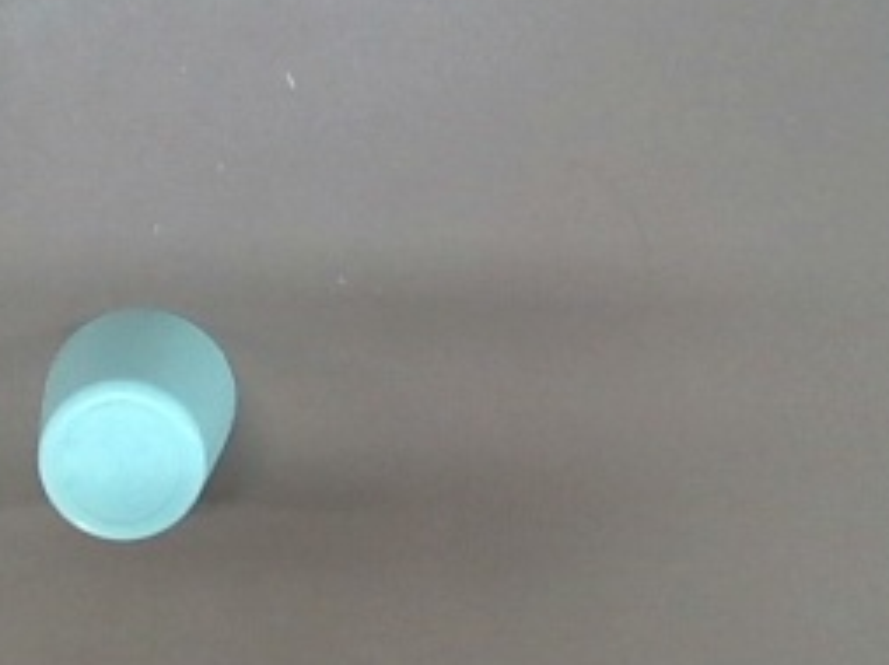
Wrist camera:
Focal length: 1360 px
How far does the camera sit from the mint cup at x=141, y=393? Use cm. Approximately 44.7 centimeters.
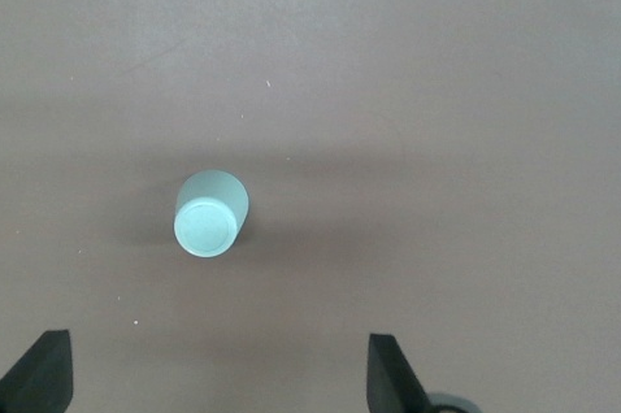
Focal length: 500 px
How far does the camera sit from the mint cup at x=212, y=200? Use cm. Approximately 44.7 centimeters.
